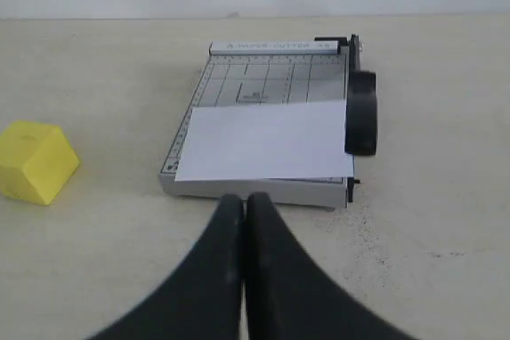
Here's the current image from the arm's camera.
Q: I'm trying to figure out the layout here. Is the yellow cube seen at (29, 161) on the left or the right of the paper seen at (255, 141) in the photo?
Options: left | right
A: left
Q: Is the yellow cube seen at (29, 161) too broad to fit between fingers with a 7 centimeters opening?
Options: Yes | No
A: Yes
